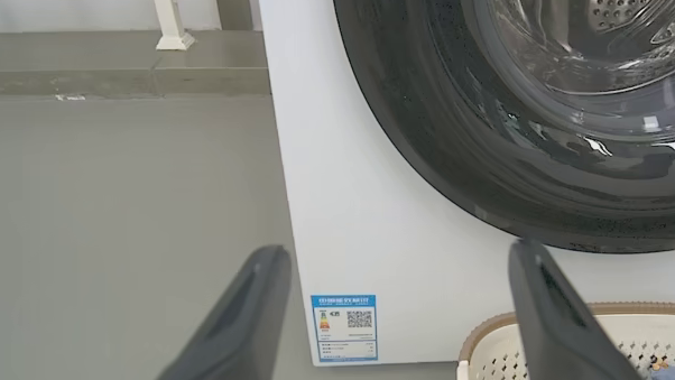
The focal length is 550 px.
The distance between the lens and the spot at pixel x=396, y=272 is 52.5 cm.
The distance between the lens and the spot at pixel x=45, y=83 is 123.4 cm.
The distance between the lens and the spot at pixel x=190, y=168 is 99.4 cm.
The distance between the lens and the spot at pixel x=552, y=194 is 43.0 cm.
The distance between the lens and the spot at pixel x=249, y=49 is 123.7 cm.
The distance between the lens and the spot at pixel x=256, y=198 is 90.5 cm.
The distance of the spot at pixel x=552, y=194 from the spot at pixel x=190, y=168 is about 70.6 cm.
